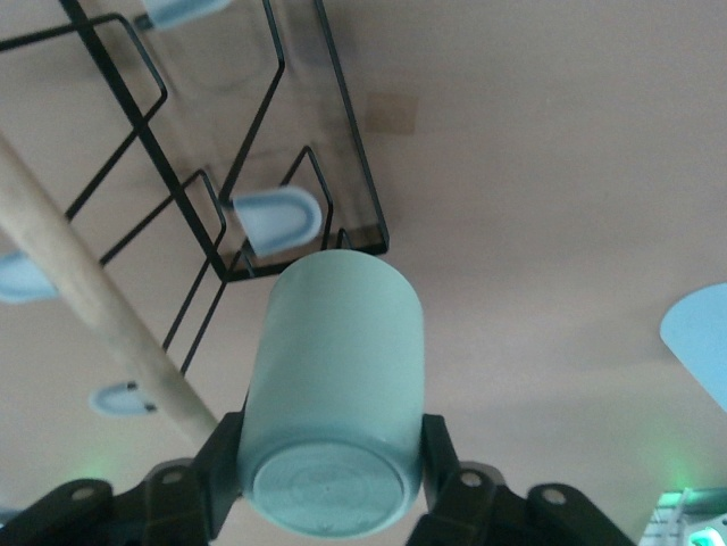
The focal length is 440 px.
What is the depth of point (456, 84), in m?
0.249
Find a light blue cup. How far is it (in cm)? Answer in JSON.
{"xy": [329, 461], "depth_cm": 12.4}
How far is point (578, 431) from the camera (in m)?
0.443
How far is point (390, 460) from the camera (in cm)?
12.3
